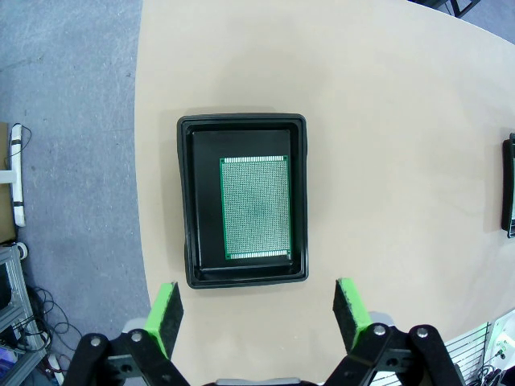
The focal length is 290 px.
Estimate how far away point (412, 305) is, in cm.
38.7
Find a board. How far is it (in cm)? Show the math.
Pixel: (254, 207)
Edge pixels: (254, 156), (257, 257)
Size in pixels = √((257 − 254)² + (257 − 156)²) = 101 px
Real size ≈ 12.0 cm
Depth = focal length × real size / size in pixels = 290 × 12.0 / 101 = 34.5 cm
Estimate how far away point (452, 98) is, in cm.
36.8
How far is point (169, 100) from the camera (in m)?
0.317
